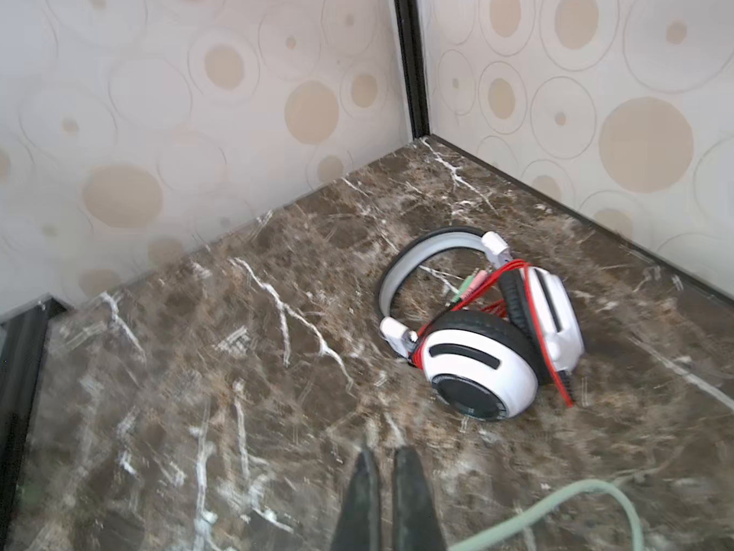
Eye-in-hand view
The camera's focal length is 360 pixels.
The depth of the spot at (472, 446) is 327 mm.
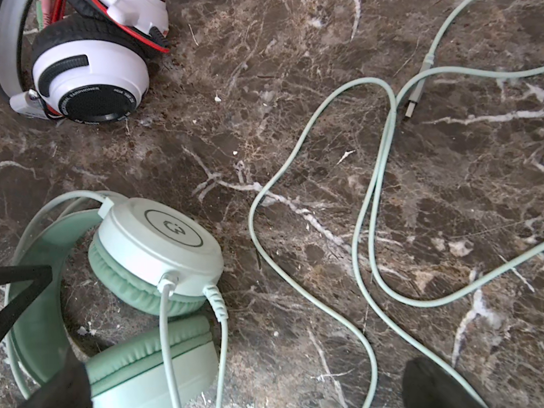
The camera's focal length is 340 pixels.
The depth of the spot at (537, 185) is 268 mm.
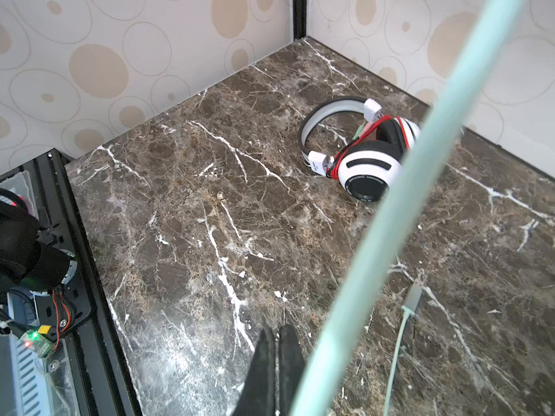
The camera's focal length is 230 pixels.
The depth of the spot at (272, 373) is 70 mm.
